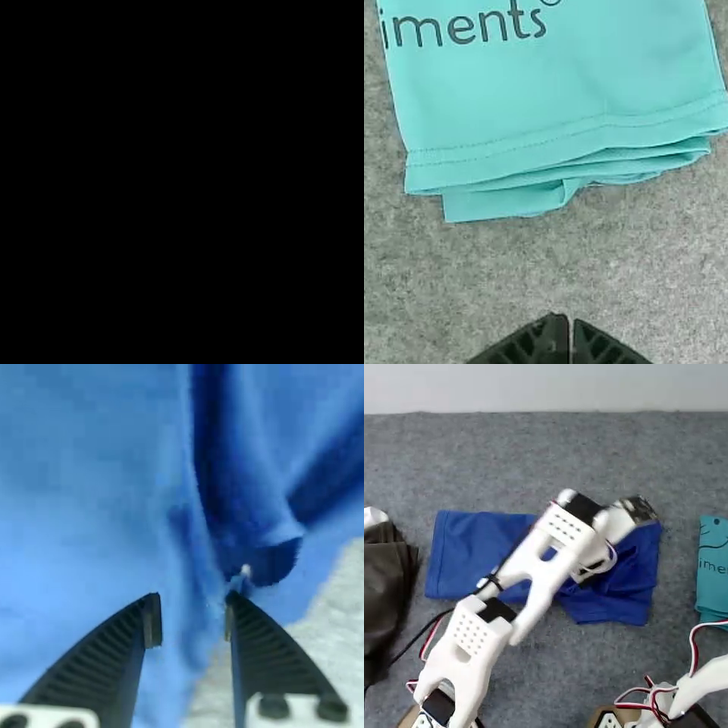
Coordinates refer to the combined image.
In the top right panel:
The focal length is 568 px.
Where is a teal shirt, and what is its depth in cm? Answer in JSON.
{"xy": [549, 61], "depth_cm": 25.6}
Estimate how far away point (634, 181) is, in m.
0.281
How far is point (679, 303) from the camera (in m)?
0.298
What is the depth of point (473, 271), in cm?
27.6
